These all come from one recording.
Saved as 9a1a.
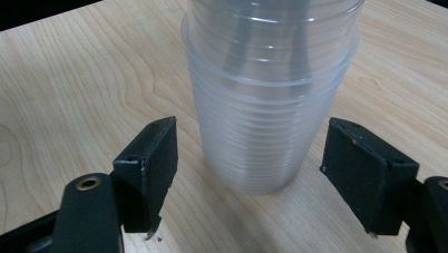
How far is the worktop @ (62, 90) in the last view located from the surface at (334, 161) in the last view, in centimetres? 23.3
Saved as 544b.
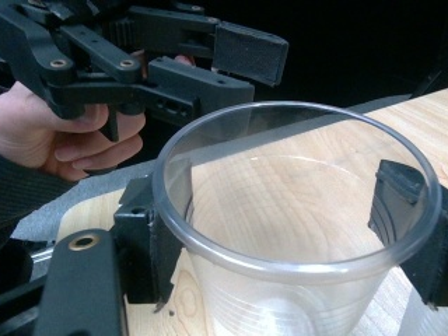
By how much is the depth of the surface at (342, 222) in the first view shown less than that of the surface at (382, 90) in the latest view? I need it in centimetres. 112.9
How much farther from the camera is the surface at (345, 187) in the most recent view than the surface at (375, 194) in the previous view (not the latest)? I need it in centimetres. 2.0
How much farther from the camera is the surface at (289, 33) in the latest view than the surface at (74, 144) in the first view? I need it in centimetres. 85.9
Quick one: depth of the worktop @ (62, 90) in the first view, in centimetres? 22.1
